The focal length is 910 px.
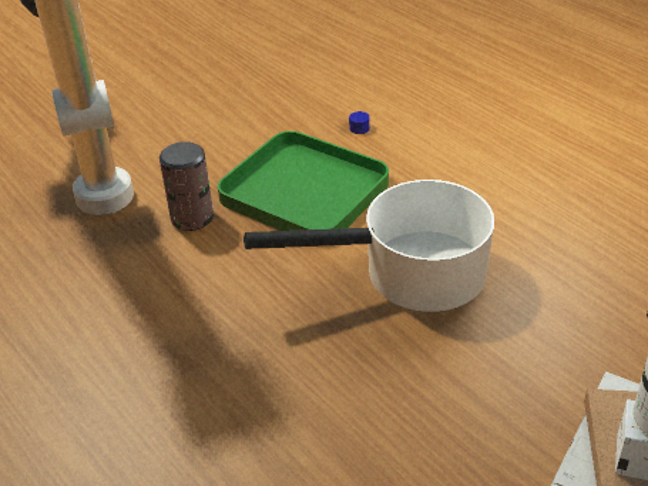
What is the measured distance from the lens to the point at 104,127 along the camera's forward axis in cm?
132.8

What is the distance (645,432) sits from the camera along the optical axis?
924 mm

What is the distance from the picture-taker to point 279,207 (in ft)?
4.577

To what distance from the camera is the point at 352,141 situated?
1.528 m

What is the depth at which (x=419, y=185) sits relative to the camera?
1.284m

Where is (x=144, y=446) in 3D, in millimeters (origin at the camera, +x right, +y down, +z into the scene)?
(-211, 239, 1066)

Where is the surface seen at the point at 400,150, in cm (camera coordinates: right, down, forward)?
(12.7, -15.4, 150.3)

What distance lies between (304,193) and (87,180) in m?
0.332

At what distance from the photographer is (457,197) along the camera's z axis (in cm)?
128.0

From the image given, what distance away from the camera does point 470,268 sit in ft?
3.883

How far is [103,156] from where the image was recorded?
4.449ft

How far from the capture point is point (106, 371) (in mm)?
1158

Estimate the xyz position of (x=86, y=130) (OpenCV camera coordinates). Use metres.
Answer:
(-0.347, -0.164, 1.318)
